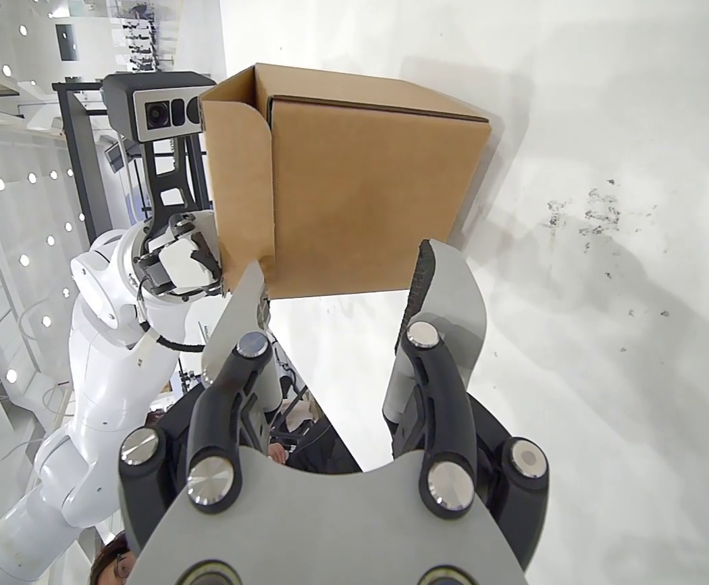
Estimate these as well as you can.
Estimate the camera's range to the carton located at column 373, row 196. Use m. Answer in a sentence.
The picture puts the carton located at column 373, row 196 at a depth of 0.12m.

So which is further, the spot at pixel column 553, row 223 or the spot at pixel column 85, row 39? Answer in a sentence.
For the spot at pixel column 553, row 223 versus the spot at pixel column 85, row 39, the deeper object is the spot at pixel column 85, row 39.

Which sits further from the lens, the spot at pixel column 92, row 305 or the spot at pixel column 60, row 213? Answer in a sentence.
Between the spot at pixel column 60, row 213 and the spot at pixel column 92, row 305, the greater distance from the camera belongs to the spot at pixel column 60, row 213.

